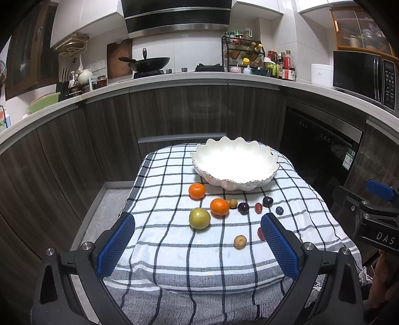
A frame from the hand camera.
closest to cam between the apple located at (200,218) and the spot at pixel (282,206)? The apple located at (200,218).
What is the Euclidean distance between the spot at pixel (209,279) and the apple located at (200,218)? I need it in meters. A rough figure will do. 0.12 meters.
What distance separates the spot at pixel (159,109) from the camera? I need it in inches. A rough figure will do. 33 inches.
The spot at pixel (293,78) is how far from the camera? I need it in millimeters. 772 millimeters.
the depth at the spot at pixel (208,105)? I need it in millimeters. 856 millimeters.
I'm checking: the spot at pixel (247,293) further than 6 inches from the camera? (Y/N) Y.
